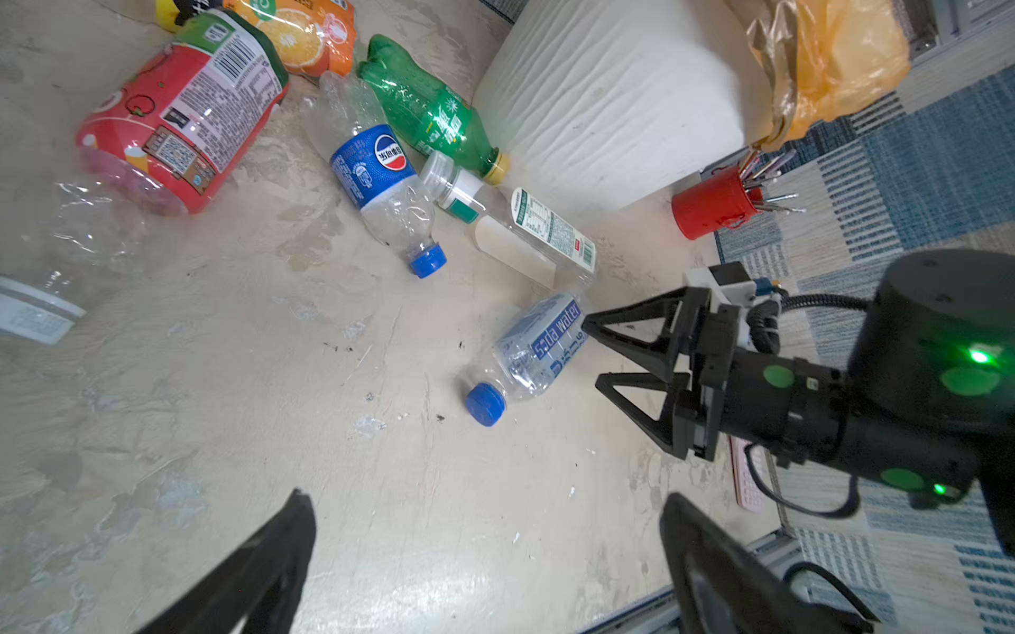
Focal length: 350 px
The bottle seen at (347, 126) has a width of 2 inches.
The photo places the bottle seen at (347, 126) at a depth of 10 inches.
